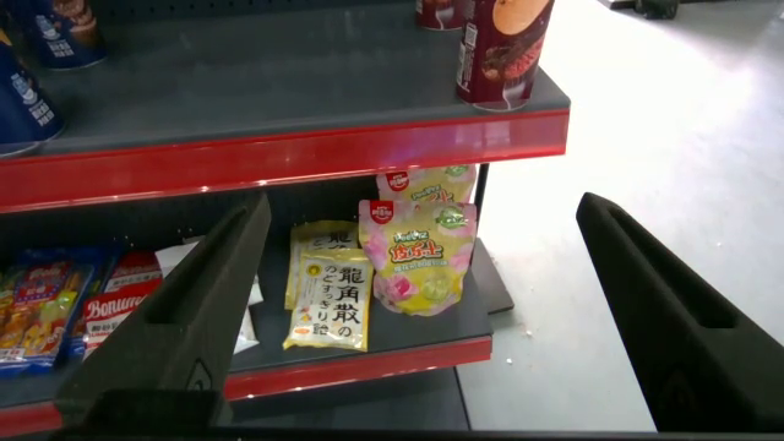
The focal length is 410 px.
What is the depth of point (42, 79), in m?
0.393
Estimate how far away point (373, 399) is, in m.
1.010
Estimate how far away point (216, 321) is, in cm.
8.8
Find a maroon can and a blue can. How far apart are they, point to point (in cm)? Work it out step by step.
Maroon can: at (505, 28), depth: about 28.7 cm
Blue can: at (31, 121), depth: about 29.7 cm
Difference in the image plane: about 35.1 cm
Depth difference = 29.7 - 28.7 = 1.0 cm
Total distance = sqrt(difference in the image plane^2 + depth difference^2) = sqrt(35.1^2 + 1.0^2) = 35.1 cm
